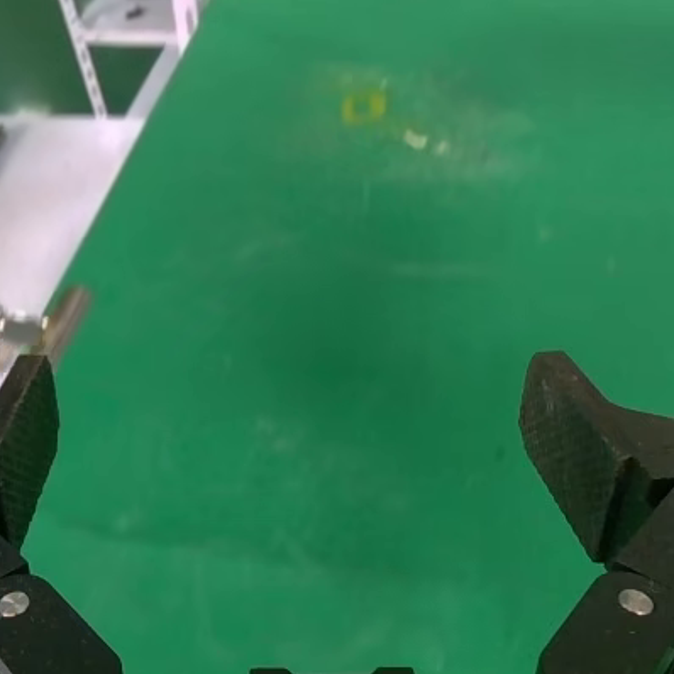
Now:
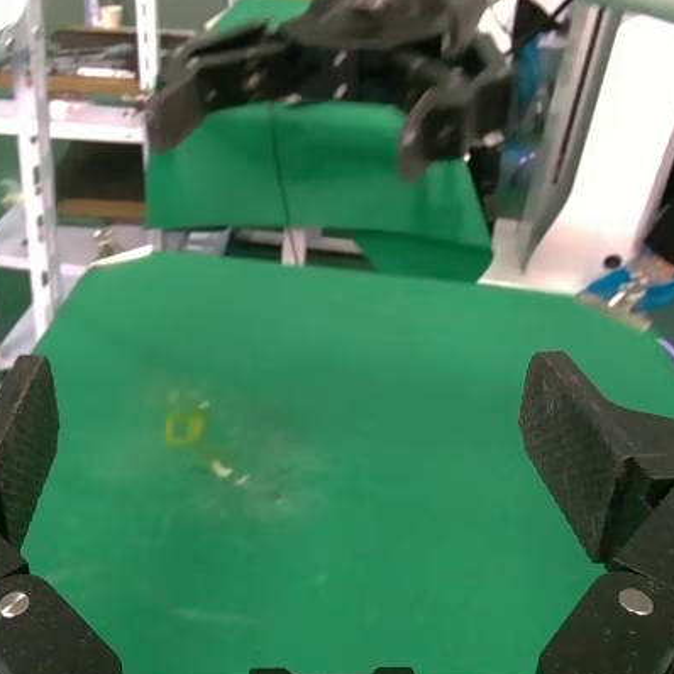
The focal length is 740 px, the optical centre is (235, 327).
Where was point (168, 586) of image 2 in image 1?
[379, 248]
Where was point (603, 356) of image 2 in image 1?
out of view
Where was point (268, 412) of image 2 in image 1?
[457, 83]
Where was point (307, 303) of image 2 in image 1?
out of view
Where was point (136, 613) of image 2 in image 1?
[350, 273]
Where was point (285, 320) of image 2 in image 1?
out of view
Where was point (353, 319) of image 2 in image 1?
out of view
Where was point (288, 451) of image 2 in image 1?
[488, 117]
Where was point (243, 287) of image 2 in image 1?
out of view
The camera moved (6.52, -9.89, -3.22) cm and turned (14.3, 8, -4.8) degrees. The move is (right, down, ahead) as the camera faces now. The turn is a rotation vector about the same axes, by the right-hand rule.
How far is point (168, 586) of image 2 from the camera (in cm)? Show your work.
Same point in image 1: (379, 248)
Lens distortion: small
Corrected for the turn = (379, 248) rotated by (-14.3, -8, 4.8) degrees = (272, 442)
Shift in y = 442 - 586 = -144 px
Pixels from centre = 442 - 327 = 115 px
Depth = (focal length · move down - pixels from centre · move ahead) / shift = (740 · (-9.89) - 115 · (-3.22)) / (-144) = (-7318.6 - (-370.3)) / (-144) = -6948.3 / (-144) = 48.3 cm
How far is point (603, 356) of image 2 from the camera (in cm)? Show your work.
Same point in image 1: out of view, so can't triangulate
Depth by eye ≈ 71.3 cm
